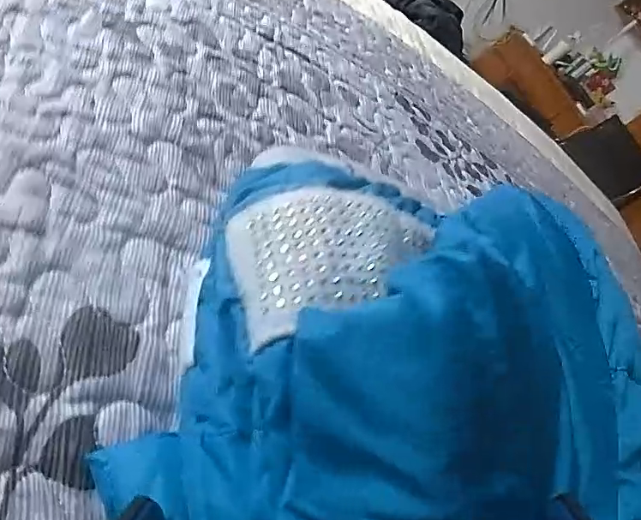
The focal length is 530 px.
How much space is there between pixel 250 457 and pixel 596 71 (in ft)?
11.698

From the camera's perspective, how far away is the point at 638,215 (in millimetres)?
1803

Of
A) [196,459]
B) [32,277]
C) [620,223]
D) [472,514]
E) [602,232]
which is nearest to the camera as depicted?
[472,514]

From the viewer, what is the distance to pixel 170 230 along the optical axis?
194mm

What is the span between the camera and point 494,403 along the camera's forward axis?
0.323ft

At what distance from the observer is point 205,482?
4.29 inches

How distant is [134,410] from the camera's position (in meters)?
0.144

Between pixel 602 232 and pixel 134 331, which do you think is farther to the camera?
pixel 602 232

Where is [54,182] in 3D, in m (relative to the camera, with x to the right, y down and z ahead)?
(-0.095, -0.032, 0.173)

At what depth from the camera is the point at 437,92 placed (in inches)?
20.55

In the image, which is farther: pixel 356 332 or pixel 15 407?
pixel 15 407

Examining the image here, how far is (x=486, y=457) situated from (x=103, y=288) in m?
0.126

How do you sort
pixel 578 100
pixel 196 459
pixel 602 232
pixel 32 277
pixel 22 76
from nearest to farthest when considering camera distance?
pixel 196 459 < pixel 32 277 < pixel 22 76 < pixel 602 232 < pixel 578 100

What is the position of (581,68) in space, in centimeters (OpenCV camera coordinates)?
(162.1, -131.9, 295.8)

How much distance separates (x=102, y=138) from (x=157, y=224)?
0.048m

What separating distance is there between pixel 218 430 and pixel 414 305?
5.3 centimetres

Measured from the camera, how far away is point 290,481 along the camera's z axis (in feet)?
0.319

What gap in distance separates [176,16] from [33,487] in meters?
0.283

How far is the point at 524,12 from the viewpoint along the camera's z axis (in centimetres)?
285.6

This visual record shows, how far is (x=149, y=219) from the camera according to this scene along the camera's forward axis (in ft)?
0.623

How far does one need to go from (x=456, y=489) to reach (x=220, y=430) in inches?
2.12

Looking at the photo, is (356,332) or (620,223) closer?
(356,332)

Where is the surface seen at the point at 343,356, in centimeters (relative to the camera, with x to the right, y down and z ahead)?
(0.4, 1.8, 9.6)
